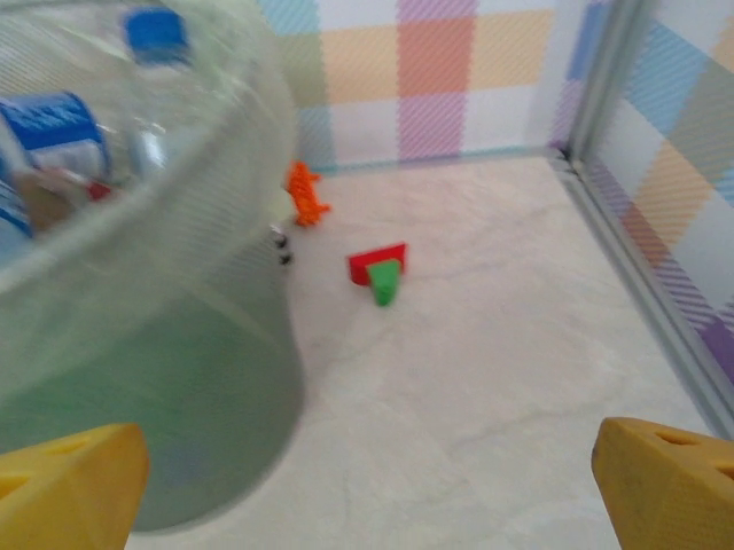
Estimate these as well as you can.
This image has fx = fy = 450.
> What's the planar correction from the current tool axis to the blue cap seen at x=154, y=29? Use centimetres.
11.4 cm left and 8.6 cm up
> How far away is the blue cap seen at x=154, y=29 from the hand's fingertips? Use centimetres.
25.1 cm
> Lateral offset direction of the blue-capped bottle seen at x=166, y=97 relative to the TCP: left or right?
left
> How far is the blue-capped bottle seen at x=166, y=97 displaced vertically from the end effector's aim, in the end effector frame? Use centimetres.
5.2 cm up
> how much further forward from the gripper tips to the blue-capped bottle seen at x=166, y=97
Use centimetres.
20.2 cm
